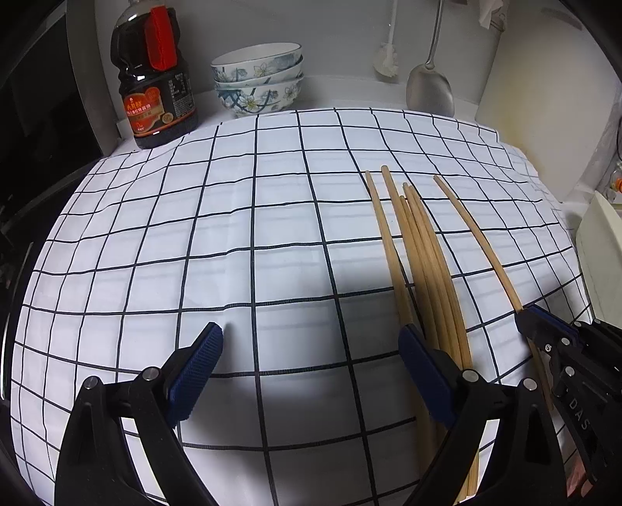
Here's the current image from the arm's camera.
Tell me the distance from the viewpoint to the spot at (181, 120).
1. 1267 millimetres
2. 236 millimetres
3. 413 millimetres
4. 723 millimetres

2. 236 millimetres

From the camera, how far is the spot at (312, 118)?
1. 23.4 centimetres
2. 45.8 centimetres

1. 23.4 centimetres

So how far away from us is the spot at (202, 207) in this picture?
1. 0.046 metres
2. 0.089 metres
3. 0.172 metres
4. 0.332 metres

3. 0.172 metres

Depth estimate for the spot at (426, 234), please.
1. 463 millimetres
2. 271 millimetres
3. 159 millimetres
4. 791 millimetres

3. 159 millimetres

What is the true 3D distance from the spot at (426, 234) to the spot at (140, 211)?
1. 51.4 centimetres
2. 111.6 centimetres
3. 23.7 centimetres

3. 23.7 centimetres

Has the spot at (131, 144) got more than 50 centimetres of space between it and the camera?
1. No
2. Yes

1. No

